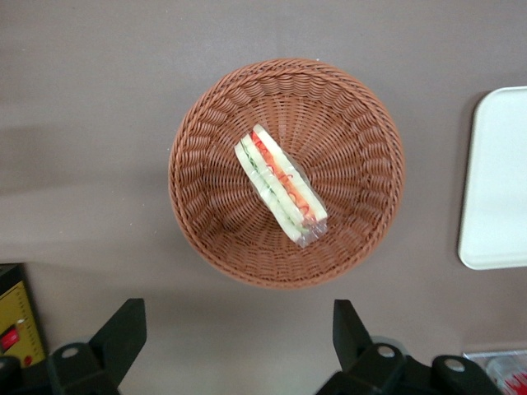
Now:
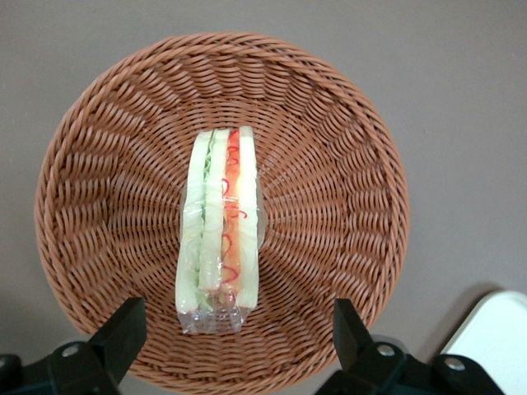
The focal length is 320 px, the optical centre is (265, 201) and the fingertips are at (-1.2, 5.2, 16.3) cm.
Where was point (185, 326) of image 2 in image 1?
[302, 244]
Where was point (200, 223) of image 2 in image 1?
[273, 196]
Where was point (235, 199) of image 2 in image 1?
[281, 171]
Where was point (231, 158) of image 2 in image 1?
[262, 149]
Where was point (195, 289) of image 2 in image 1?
[294, 226]
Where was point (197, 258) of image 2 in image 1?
[285, 213]
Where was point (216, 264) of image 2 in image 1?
[295, 209]
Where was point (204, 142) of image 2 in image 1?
[241, 151]
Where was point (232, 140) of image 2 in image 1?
[255, 140]
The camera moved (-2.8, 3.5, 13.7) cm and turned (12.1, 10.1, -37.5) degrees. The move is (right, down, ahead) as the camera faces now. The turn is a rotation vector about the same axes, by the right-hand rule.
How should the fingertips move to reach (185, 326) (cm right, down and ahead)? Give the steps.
In image 1: (302, 244)
Lens distortion: small, but the shift is too small to rely on once the turn is undone
Estimated depth ≈ 17.6 cm
Right of the camera = (x - centre x) * depth / focal length = (185 - 265) * 17.6 / 320 = -4.4 cm
Down from the camera = (y - centre y) * depth / focal length = (326 - 201) * 17.6 / 320 = 6.9 cm
Offset = (right, down, depth) - fingertips = (-4.4, 6.9, 17.6) - (-1.2, 5.2, 16.3) = (-3.2, 1.7, 1.3) cm
Is that point where the fingertips would close? maybe
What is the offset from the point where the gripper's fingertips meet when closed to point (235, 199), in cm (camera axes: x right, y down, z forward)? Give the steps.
In image 1: (281, 171)
Lens distortion: small
Corrected for the turn = (281, 171) rotated by (-12.1, -10.1, 37.5) degrees = (222, 232)
Parallax in y = 232 - 199 = 33 px
Pixels from centre = 232 - 201 = 31 px
Depth = (focal length * move down - pixels from centre * move ahead) / parallax = (320 * 3.5 - 31 * 13.7) / 33 = (1120 - 424.7) / 33 = 695.3 / 33 = 21.1 cm
Right of the camera = (x - centre x) * depth / focal length = (235 - 265) * 21.1 / 320 = -2.0 cm
Down from the camera = (y - centre y) * depth / focal length = (199 - 201) * 21.1 / 320 = -0.1 cm
Offset = (right, down, depth) - fingertips = (-2.0, -0.1, 21.1) - (-1.2, 5.2, 16.3) = (-0.8, -5.3, 4.8) cm
Is that point where the fingertips would close? no
